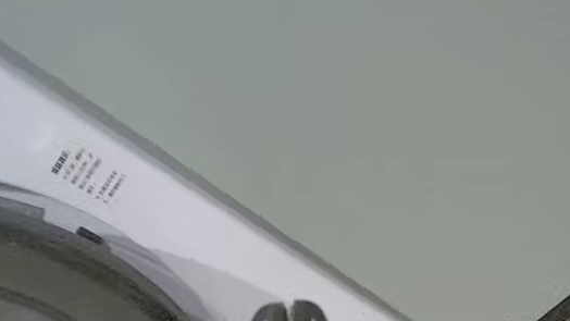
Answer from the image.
larger camera distance the point at x=503, y=102 or the point at x=496, y=293: The point at x=496, y=293
farther of the point at x=190, y=250 and the point at x=194, y=15: The point at x=190, y=250
the point at x=71, y=205 distance to camera: 388 millimeters
depth of the point at x=538, y=96: 403 millimeters
the point at x=194, y=15–the point at x=190, y=250 distance: 174 millimeters
3D dist the point at x=496, y=293 to the point at x=538, y=96: 182 millimeters
